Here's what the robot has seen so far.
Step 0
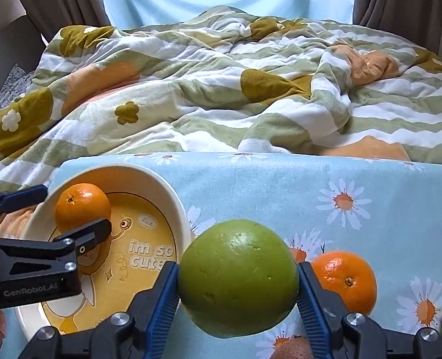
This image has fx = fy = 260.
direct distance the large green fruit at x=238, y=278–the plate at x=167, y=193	145 mm.
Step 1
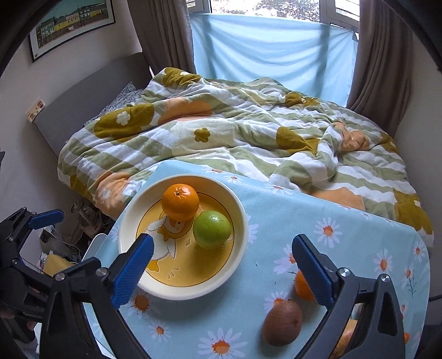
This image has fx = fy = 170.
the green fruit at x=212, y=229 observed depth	206 mm.
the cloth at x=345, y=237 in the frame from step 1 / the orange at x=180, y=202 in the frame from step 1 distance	277 mm.
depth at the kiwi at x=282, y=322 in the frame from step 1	142 mm.
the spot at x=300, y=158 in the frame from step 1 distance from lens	487 mm.
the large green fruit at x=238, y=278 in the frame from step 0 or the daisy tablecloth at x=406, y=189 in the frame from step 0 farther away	The daisy tablecloth.
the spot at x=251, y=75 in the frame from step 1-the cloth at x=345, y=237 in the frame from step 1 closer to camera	The cloth at x=345, y=237 in the frame from step 1.
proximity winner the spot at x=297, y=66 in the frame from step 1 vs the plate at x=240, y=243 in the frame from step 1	The plate at x=240, y=243 in the frame from step 1.
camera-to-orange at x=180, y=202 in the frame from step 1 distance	235 mm.
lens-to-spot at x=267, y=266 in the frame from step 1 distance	219 mm.
